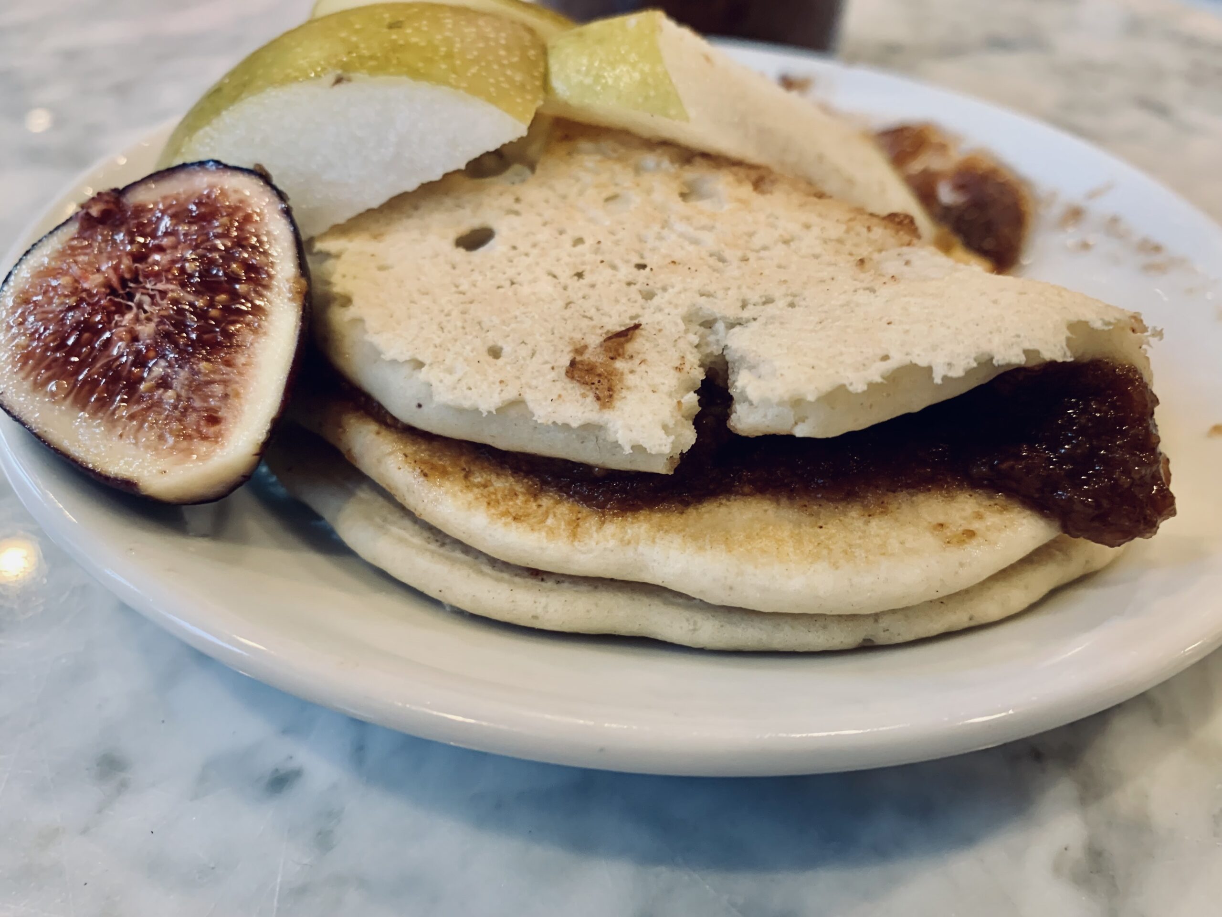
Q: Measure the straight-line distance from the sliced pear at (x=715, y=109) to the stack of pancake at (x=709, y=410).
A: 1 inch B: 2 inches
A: B
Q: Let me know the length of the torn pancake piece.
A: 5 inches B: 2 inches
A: A
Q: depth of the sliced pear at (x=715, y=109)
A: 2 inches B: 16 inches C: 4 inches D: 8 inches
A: D
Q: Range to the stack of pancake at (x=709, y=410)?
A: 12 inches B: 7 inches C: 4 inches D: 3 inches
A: B
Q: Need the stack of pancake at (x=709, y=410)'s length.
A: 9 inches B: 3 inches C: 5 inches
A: C
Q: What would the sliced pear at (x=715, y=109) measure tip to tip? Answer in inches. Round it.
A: 3 inches.
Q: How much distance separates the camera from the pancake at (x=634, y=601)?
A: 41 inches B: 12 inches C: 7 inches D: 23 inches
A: C
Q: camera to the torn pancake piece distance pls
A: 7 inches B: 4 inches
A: A
